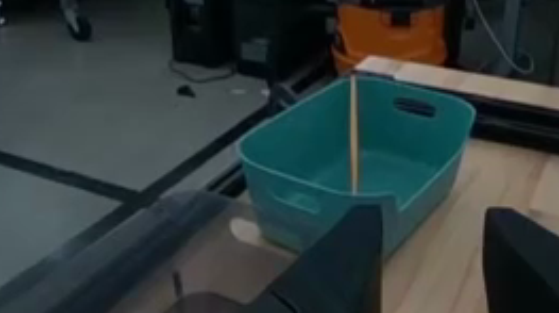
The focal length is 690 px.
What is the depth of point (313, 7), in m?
3.05
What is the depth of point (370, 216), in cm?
9.9
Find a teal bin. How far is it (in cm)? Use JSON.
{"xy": [415, 120], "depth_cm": 66.7}
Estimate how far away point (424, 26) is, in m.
2.75
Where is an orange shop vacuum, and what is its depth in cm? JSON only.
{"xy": [392, 1], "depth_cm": 277.7}
